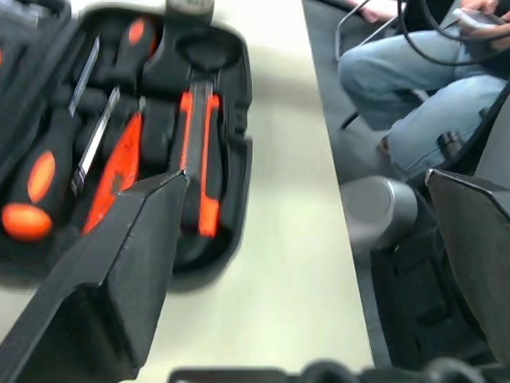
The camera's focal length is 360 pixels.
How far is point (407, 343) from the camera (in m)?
0.36
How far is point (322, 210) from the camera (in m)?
0.28
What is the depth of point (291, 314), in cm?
22.8
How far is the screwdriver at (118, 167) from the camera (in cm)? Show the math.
True size ≈ 1.9 cm
Edge pixels: (106, 163), (138, 174)
Size in the image = √((138 - 106)² + (174 - 163)²) = 34 px
Depth = focal length · true size / size in the image = 360 · 1.9 / 34 = 20.1 cm
